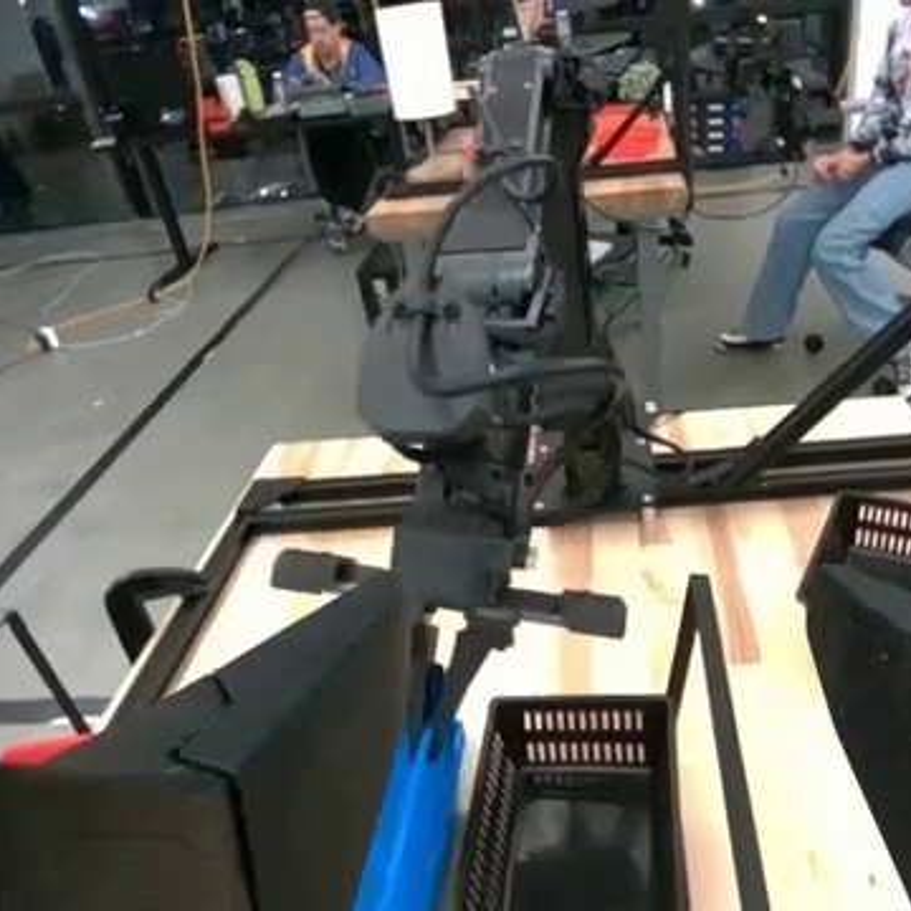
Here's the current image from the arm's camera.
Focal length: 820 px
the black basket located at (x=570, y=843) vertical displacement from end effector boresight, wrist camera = 32.4 cm down
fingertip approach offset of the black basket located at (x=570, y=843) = 28.4 cm
